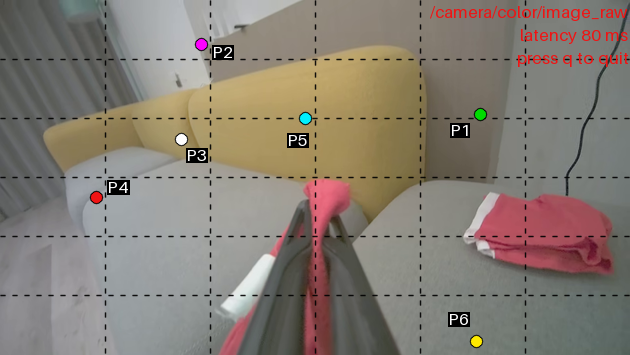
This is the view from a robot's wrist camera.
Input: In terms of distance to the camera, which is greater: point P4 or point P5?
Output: Point P4.
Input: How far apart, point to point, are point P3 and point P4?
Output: Approximately 542 millimetres.
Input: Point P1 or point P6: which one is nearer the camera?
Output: Point P6.
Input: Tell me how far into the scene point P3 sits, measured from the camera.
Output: Approximately 1391 millimetres.
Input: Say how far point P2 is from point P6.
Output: Approximately 1796 millimetres.
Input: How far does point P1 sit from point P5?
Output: Approximately 499 millimetres.
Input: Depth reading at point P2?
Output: Approximately 1433 millimetres.
